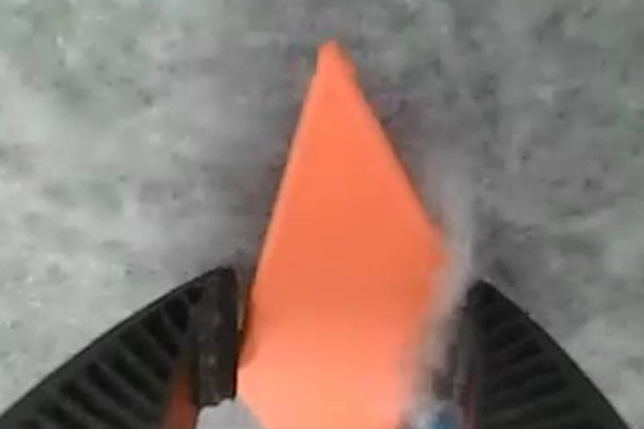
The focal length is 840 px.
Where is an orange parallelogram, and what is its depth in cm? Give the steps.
Pixel: (343, 295)
Edges: (256, 275), (430, 314)
Size in pixels = sqrt((430 - 256)^2 + (314 - 275)^2) = 178 px
True size ≈ 2.5 cm
Distance from the camera = focal length * true size / size in pixels = 840 * 2.5 / 178 = 11.8 cm
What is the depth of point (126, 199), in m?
0.122
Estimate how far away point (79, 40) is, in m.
0.115
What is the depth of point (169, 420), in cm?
10.1
